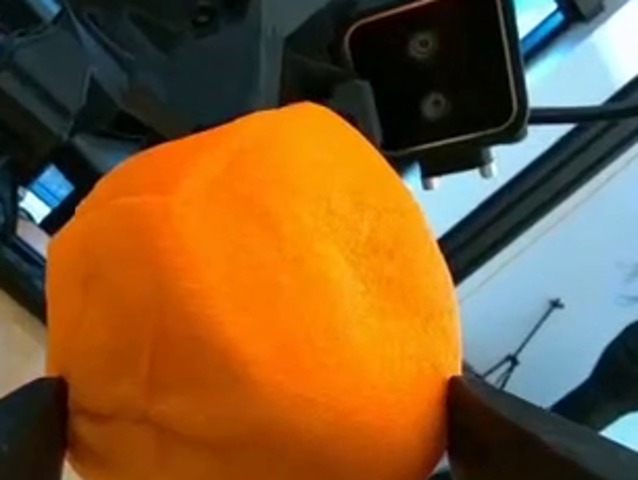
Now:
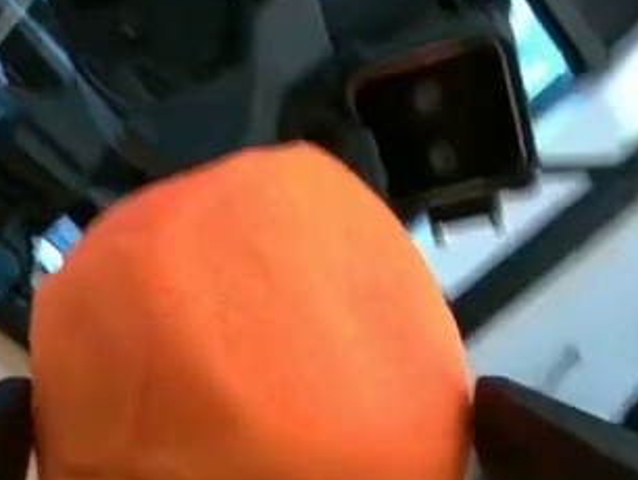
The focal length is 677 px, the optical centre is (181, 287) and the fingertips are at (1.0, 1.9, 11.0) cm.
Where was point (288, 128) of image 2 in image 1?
[286, 80]
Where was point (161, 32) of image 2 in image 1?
out of view
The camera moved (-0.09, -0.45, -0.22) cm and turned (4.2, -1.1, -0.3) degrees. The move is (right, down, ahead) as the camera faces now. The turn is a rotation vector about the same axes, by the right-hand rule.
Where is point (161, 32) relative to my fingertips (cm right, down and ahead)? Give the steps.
Same point in image 1: out of view, so can't triangulate
Depth by eye ≈ 18.6 cm
Right of the camera = (x − centre x) × depth ÷ focal length = (161 − 181) × 18.6 ÷ 677 = -0.5 cm
Down from the camera = (y − centre y) × depth ÷ focal length = (32 − 287) × 18.6 ÷ 677 = -7.0 cm
Offset = (right, down, depth) − fingertips = (-0.5, -7.0, 18.6) − (1.0, 1.9, 11.0) = (-1.5, -8.9, 7.6) cm
Between the fingers? no
